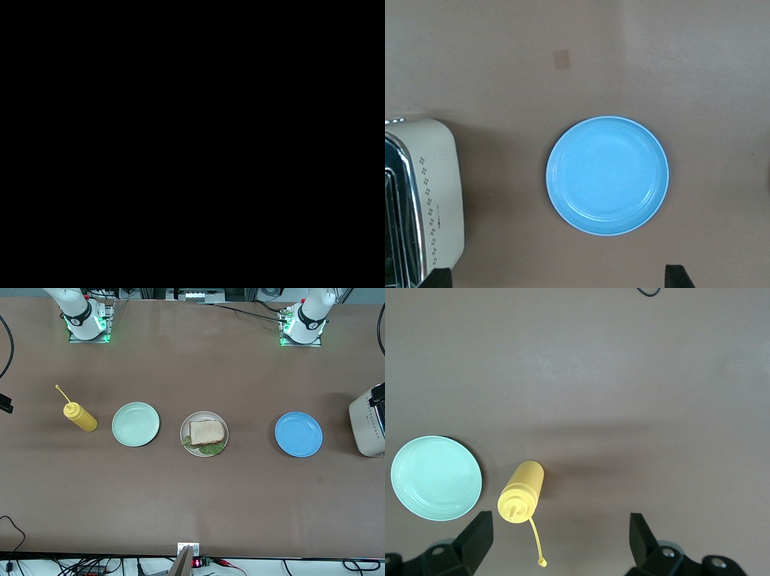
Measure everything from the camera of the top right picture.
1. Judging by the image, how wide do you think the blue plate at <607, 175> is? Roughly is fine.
0.20 meters.
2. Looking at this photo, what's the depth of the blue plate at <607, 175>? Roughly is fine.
0.60 meters.
